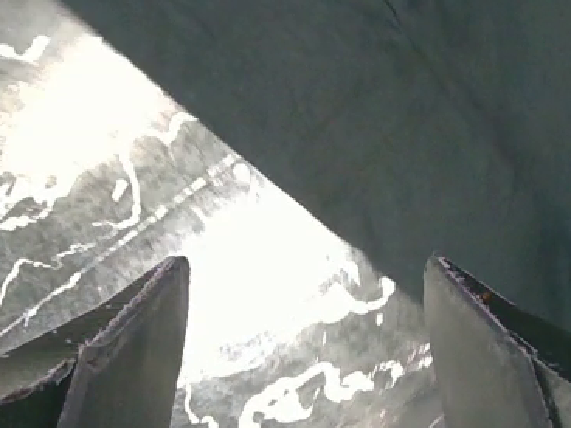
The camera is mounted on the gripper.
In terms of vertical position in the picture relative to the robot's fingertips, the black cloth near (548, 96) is further up.
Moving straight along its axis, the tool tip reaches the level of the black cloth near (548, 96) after 13cm.
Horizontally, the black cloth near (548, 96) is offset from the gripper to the right.
